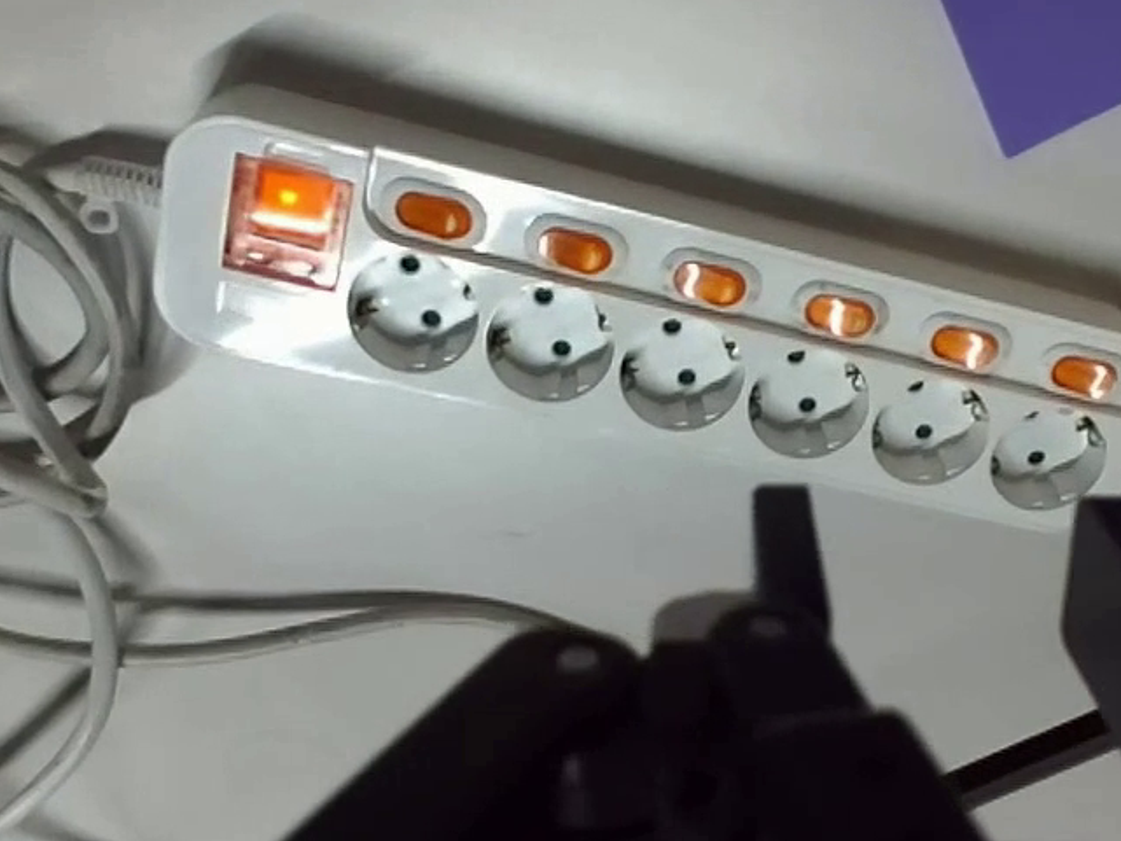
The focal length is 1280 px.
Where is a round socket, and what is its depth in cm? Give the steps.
Pixel: (410, 291)
Endpoints: (350, 311), (476, 311)
Size in pixels = 476 − 350 = 126 px
True size ≈ 3.8 cm
Distance from the camera = focal length × true size ÷ size in pixels = 1280 × 3.8 ÷ 126 = 38.6 cm
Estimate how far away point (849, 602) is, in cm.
49.4
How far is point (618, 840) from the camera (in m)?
0.119
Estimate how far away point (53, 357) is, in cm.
42.5
